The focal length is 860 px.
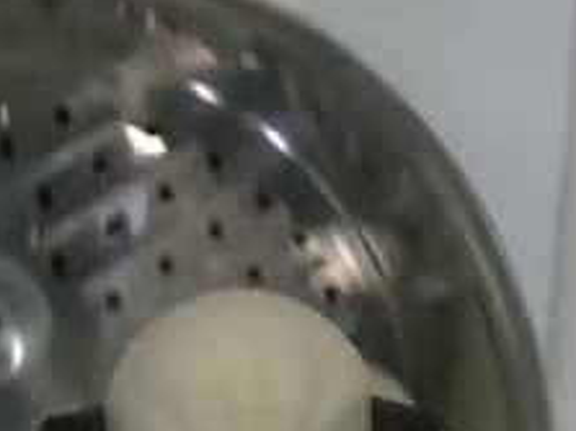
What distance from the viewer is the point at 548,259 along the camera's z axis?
54.5 cm

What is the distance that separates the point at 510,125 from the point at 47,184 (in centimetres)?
33.8

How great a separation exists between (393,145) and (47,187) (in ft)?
0.404

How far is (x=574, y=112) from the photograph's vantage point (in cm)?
57.8

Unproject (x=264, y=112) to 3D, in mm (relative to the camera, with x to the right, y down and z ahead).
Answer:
(-9, -37, 310)

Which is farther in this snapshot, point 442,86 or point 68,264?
point 442,86

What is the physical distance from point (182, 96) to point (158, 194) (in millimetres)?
38

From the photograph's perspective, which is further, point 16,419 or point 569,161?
point 569,161

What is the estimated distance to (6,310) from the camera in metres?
0.289

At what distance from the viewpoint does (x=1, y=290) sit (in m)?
0.290

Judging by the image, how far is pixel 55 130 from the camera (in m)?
0.308

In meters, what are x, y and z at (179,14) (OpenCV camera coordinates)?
(-0.035, -0.064, 0.273)

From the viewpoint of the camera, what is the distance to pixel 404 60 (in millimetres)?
532

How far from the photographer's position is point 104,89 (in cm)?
31.5

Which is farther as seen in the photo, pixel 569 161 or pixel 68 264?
pixel 569 161

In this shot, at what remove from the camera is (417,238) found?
1.002ft

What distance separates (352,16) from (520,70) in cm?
12.0

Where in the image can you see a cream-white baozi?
[238, 406]
